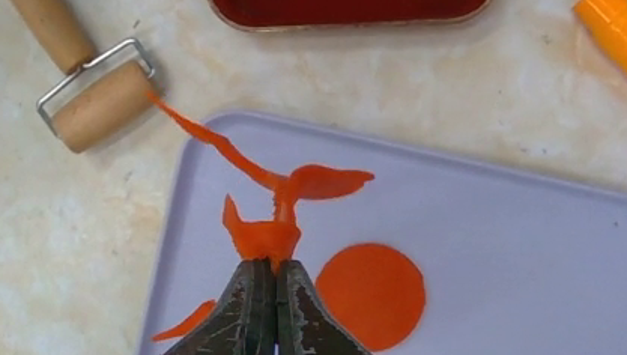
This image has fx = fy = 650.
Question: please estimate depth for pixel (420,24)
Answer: Close to 389 mm.

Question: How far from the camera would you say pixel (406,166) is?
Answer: About 386 mm.

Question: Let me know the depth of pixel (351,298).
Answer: 381 mm, roughly.

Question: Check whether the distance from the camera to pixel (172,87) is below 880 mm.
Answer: yes

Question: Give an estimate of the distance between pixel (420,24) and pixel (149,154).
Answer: Estimated: 179 mm.

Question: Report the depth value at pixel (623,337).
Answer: Maybe 383 mm.

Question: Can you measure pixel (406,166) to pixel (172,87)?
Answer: It comes to 148 mm.

